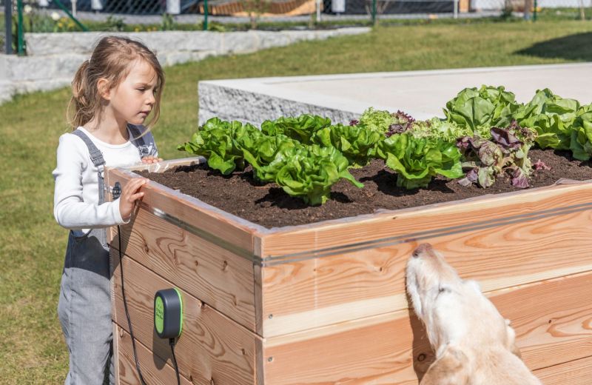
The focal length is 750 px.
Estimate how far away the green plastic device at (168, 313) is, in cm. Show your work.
Opposite edges: (168, 288), (168, 339)
Real size ≈ 19.4 cm
Size in the image = 339 − 288 = 51 px
Depth = focal length × real size / size in the image = 750 × 19.4 / 51 = 285.3 cm
